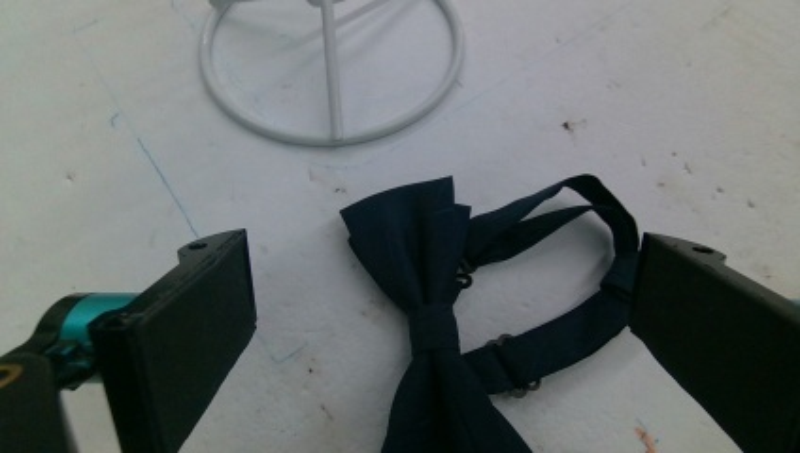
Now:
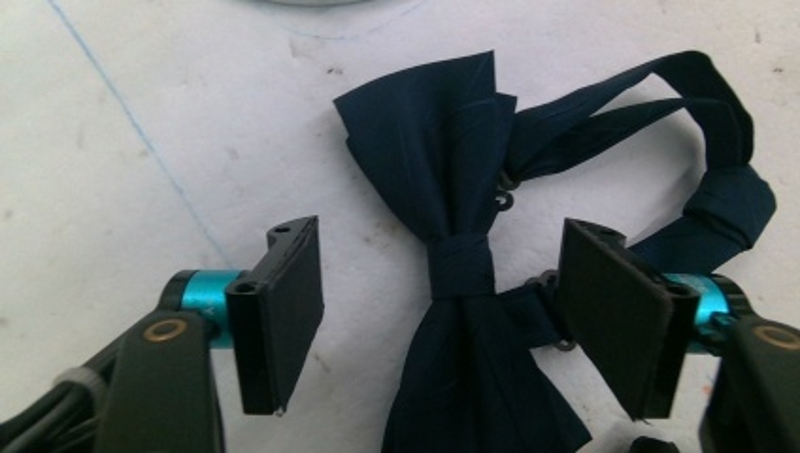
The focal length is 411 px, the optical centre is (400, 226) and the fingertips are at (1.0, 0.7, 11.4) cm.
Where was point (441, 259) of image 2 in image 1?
[418, 322]
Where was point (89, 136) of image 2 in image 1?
[158, 239]
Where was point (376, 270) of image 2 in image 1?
[370, 336]
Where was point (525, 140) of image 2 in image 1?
[478, 236]
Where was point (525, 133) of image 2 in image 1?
[477, 231]
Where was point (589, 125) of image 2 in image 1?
[525, 225]
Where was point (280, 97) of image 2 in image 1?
[300, 209]
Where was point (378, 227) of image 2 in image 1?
[371, 303]
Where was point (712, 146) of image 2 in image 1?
[616, 238]
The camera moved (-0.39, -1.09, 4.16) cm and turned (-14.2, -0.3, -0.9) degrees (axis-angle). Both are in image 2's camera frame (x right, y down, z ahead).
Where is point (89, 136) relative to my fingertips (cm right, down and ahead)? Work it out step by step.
Same point in image 1: (158, 239)
Lens distortion: small
With the camera's turn undone = (158, 239) rotated by (14.2, 0.3, 0.9) degrees = (156, 132)
Shift in x = 156 - 89 = 67 px
Pixels from centre = 156 - 400 = -244 px
Depth = (focal length * move right - pixels from centre * move ahead) / shift = (411 * (-0.39) - (-244) * 4.16) / 67 = (-160.29 - (-1015.04)) / 67 = 854.75 / 67 = 12.8 cm
Right of the camera = (x - centre x) * depth / focal length = (89 - 400) * 12.8 / 411 = -9.7 cm
Down from the camera = (y - centre y) * depth / focal length = (136 - 226) * 12.8 / 411 = -2.8 cm
From the fingertips = (right, down, depth) - fingertips = (-9.7, -2.8, 12.8) - (1.0, 0.7, 11.4) = (-10.7, -3.5, 1.4) cm
Would closing now pinch that exact spot? no
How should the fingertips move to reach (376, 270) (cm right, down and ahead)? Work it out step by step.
Same point in image 1: (370, 336)
Lens distortion: small
With the camera's turn undone = (370, 336) rotated by (14.2, 0.3, 0.9) degrees = (372, 231)
Shift in y = 231 - 270 = -39 px
Pixels from centre = 231 - 226 = 5 px
Depth = (focal length * move down - pixels from centre * move ahead) / shift = (411 * (-1.09) - 5 * 4.16) / (-39) = (-447.99 - 20.8) / (-39) = -468.79 / (-39) = 12.0 cm
Right of the camera = (x - centre x) * depth / focal length = (376 - 400) * 12.0 / 411 = -0.7 cm
Down from the camera = (y - centre y) * depth / focal length = (270 - 226) * 12.0 / 411 = 1.3 cm
From the fingertips = (right, down, depth) - fingertips = (-0.7, 1.3, 12.0) - (1.0, 0.7, 11.4) = (-1.7, 0.6, 0.6) cm
Would closing now pinch that exact spot? yes
